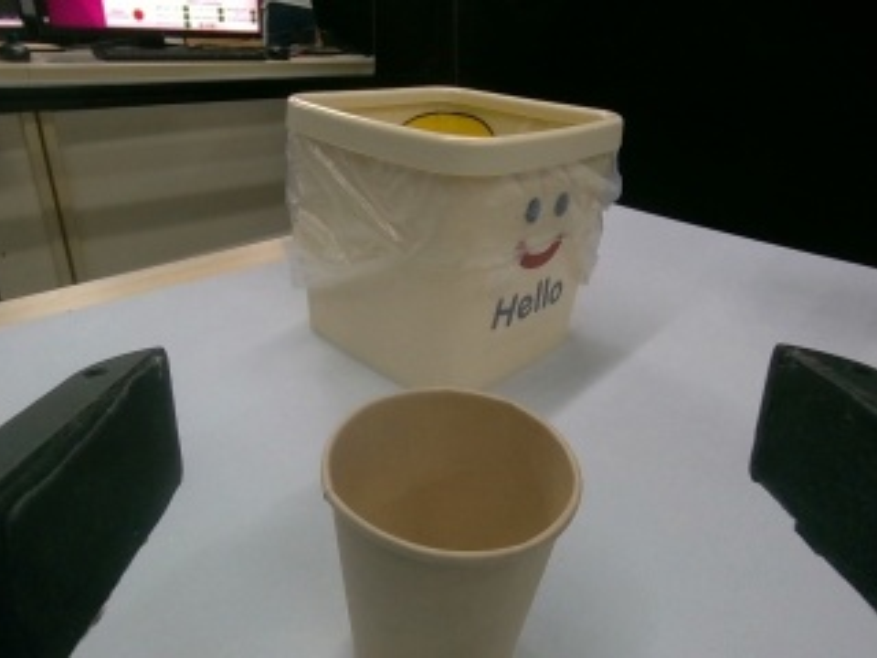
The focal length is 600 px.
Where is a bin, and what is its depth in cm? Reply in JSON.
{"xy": [450, 193], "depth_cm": 27.6}
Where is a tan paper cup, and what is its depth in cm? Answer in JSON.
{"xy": [450, 483], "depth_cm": 21.1}
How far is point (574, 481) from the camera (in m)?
0.164
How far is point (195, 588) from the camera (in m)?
0.221
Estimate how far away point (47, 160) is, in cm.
134.0
